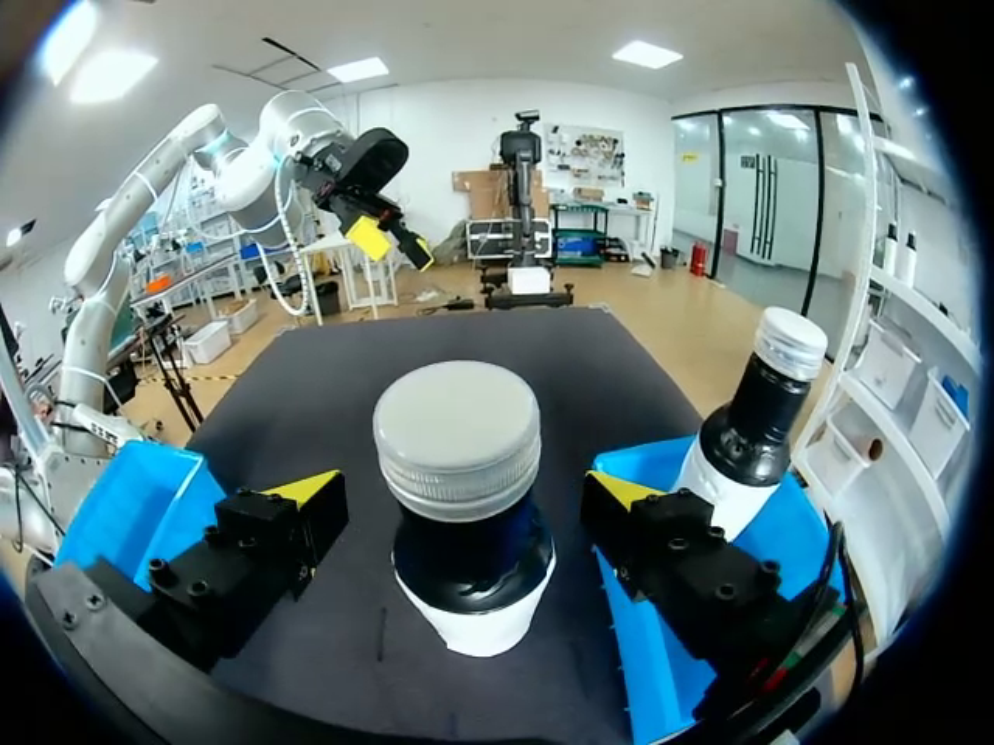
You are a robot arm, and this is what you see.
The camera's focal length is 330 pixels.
Q1. Quick check: the cap at <457, 457> wider than 60 mm?
A1. No.

Q2. Say the depth of the cap at <457, 457>. In mm, please. Number only.
A2. 63

